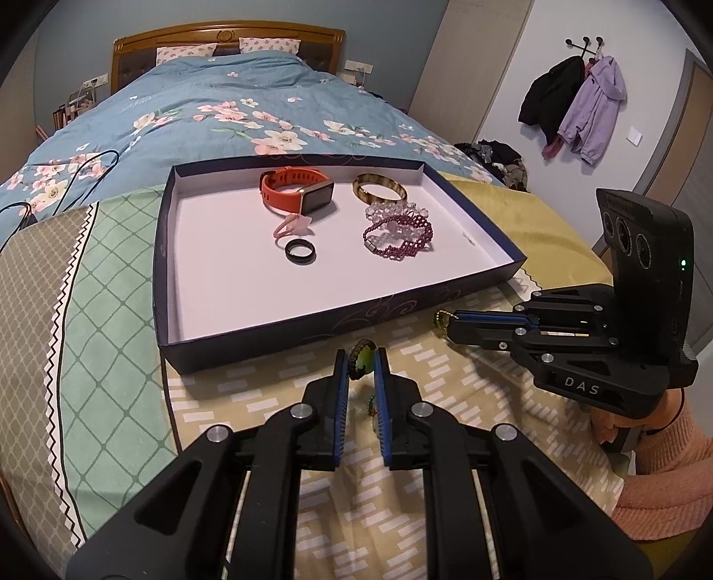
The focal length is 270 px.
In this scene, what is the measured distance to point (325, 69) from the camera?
5.274 feet

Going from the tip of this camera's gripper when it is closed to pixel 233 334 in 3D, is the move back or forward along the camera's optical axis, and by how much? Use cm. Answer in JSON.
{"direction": "back", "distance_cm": 1.9}

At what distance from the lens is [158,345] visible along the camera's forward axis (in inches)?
3.67

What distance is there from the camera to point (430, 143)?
83.3cm

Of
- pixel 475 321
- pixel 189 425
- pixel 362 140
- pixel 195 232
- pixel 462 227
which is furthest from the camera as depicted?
pixel 362 140

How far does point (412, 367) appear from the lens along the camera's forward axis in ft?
0.528

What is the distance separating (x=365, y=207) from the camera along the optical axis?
10.33 inches

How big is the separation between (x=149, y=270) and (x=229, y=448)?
153 mm

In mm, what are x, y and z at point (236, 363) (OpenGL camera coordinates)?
(-66, -40, -132)

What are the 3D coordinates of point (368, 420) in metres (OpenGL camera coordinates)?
(0.004, -0.069, -0.132)

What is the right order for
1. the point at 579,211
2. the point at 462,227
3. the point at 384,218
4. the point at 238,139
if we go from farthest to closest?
the point at 579,211 → the point at 238,139 → the point at 462,227 → the point at 384,218

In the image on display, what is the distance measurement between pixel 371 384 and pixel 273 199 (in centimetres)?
16.3

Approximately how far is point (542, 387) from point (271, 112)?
2.820 ft

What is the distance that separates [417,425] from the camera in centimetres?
7.4

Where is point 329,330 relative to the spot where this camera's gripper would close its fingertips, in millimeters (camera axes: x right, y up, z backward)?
(-16, 11, -20)

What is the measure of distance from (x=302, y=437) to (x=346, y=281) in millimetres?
130

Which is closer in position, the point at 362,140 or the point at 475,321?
the point at 475,321

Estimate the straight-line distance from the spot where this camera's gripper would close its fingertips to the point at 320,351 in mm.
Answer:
31

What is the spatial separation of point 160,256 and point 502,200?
471 mm

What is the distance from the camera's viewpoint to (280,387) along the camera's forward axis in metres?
0.132

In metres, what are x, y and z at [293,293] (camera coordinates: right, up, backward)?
(-0.042, -0.004, -0.172)

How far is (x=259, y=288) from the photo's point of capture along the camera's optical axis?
0.167m

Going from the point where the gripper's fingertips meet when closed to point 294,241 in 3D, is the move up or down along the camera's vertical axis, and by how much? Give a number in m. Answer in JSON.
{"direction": "up", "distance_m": 0.069}

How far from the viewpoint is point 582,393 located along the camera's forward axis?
0.095m

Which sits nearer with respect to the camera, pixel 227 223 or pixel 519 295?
pixel 227 223

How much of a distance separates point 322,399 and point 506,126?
2.080 m
